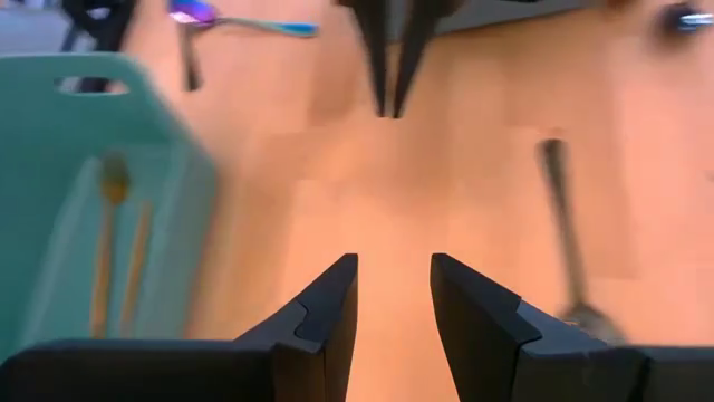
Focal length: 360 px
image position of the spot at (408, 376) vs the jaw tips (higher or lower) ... lower
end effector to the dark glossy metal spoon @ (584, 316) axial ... 127 mm
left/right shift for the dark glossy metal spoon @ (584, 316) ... 156 mm to the right
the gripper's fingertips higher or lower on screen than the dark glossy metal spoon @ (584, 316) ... higher
